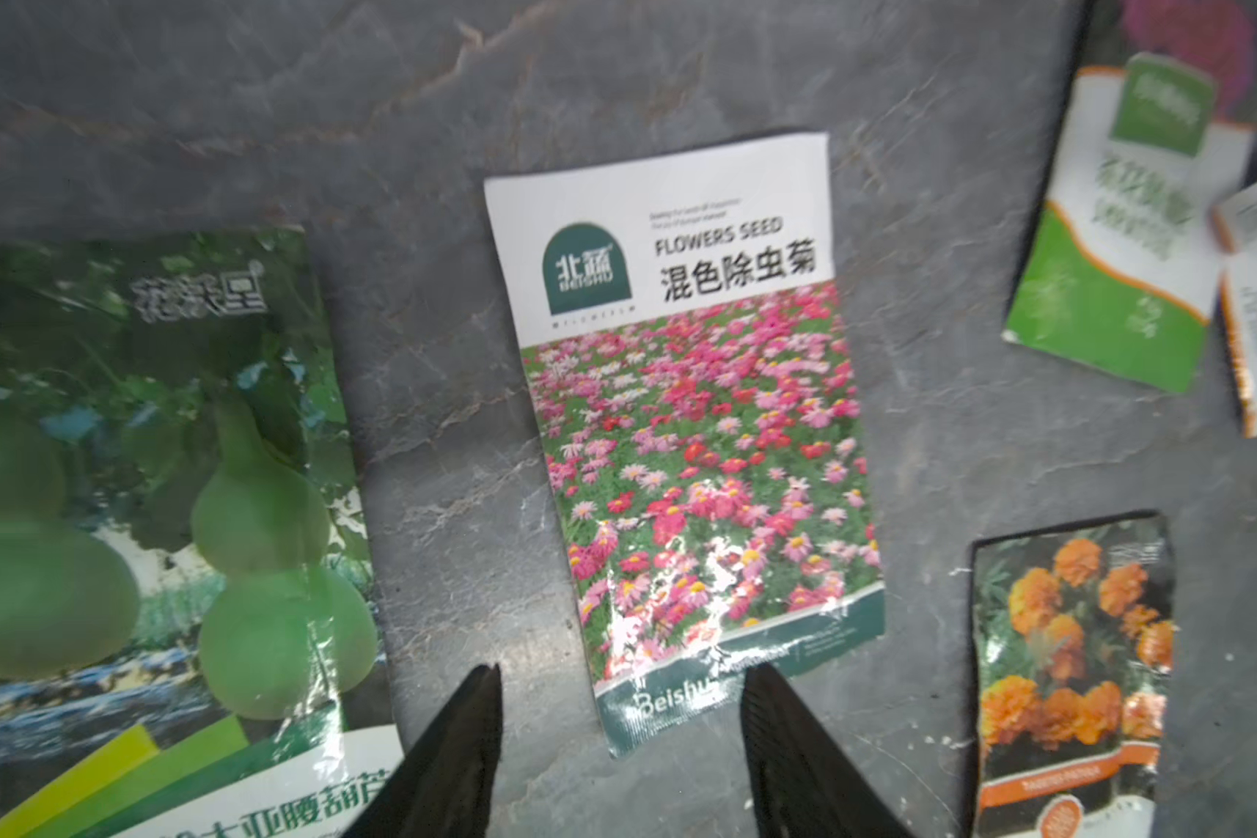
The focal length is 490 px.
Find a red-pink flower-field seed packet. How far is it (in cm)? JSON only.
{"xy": [667, 259], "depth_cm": 15.1}
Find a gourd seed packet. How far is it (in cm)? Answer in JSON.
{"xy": [153, 680], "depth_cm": 12.7}
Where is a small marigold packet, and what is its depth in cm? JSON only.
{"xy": [1073, 589], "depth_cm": 21.5}
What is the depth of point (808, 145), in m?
0.16
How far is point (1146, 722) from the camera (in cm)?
23.3
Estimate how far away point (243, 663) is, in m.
0.13
